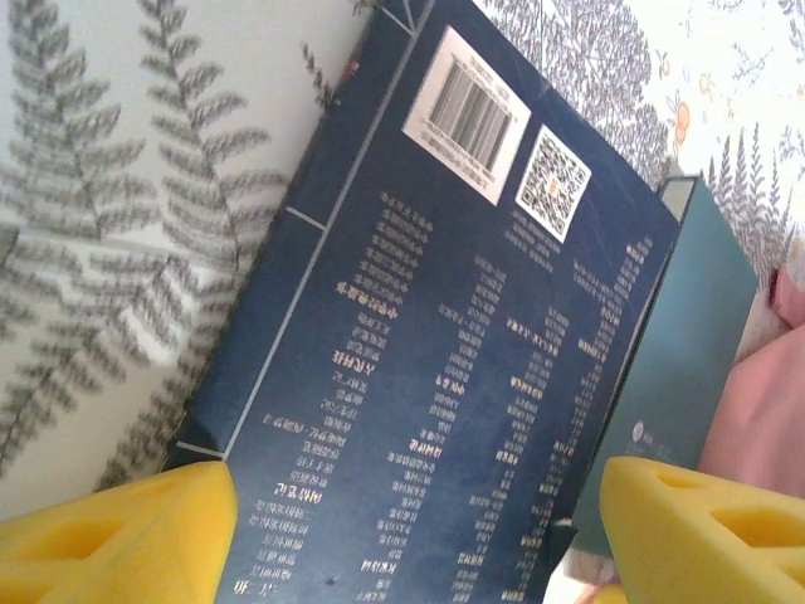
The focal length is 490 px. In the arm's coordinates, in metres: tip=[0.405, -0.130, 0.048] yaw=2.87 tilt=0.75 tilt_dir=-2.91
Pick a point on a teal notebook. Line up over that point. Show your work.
Teal notebook: at (688, 365)
Where the gripper would land: (355, 447)
Error right in the image ≈ 0.161 m
Error up in the image ≈ -0.007 m, ignoring height (the point only appears above the landing spot because of the viewpoint)
Image right, in the arm's axes = (cos(yaw), sin(yaw)) = (cos(2.87), sin(2.87)) = (-0.963, 0.268)
Image up, in the arm's axes = (-sin(yaw), cos(yaw)) = (-0.268, -0.963)
Move = error right * image right + error up * image up = 0.161 * (-0.963, 0.268) + (-0.007) * (-0.268, -0.963) = (-0.153, 0.050) m
Target = tip + move = (0.405, -0.130) + (-0.153, 0.050) = (0.252, -0.080) m
Distance to move = sqrt((-0.153)^2 + 0.050^2) = 0.161 m
Lined up before moving (within 0.02 m)? 0.161 >= 0.02, so no
